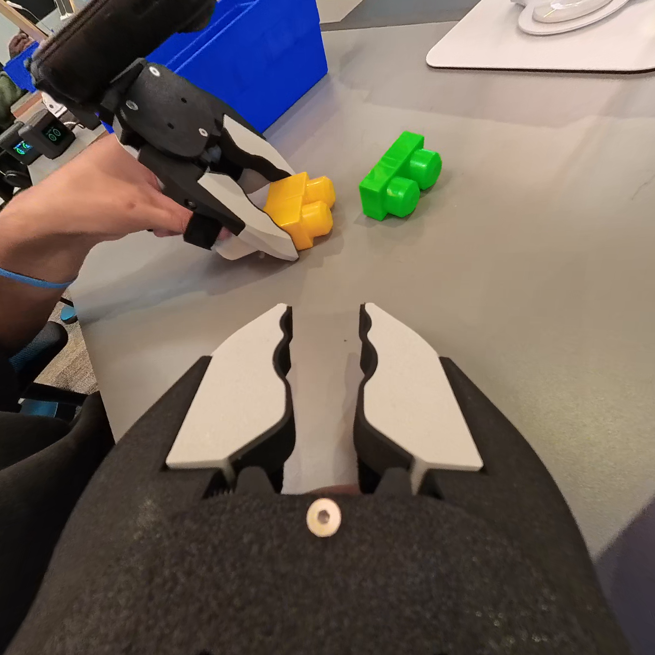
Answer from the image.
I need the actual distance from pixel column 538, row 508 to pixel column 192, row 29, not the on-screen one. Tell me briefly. Straight line: 9.1 inches.
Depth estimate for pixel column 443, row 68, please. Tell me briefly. Depth: 11.8 inches.
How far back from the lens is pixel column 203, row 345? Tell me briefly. I'd estimate 9.5 inches.
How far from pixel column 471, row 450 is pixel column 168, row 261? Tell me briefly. roughly 13.9 inches
